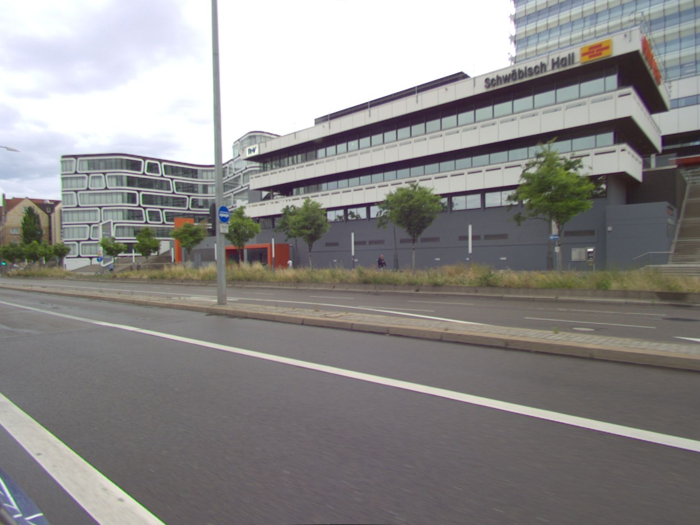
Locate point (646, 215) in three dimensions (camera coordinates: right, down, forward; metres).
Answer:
(22.03, -3.45, 32.73)

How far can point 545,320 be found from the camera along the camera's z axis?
484 inches

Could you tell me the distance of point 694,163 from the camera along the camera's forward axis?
2093 inches

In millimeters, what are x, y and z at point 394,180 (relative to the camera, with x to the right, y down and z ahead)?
(5855, -10438, 56973)

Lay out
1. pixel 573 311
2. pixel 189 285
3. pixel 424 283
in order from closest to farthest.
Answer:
pixel 573 311 → pixel 424 283 → pixel 189 285

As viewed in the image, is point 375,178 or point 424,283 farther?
point 375,178

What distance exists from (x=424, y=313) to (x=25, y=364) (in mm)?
10970

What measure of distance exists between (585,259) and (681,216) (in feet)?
37.5

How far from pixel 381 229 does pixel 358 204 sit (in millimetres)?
7801

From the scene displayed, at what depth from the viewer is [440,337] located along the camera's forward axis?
846 cm

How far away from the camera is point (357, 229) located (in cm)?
5292

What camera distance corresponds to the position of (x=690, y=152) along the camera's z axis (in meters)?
53.3

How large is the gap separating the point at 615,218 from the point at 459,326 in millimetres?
29345

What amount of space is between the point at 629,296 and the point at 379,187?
3435cm

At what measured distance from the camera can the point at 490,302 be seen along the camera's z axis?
19335 mm

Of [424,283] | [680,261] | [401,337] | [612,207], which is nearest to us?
[401,337]

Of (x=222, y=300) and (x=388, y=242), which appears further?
(x=388, y=242)

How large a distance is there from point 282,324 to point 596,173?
1285 inches

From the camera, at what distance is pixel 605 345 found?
24.3 ft

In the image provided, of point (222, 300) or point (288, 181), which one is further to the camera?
point (288, 181)

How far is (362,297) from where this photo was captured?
24151 mm

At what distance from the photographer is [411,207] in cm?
2432

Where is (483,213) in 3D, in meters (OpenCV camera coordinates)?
(12.97, -4.65, 42.49)
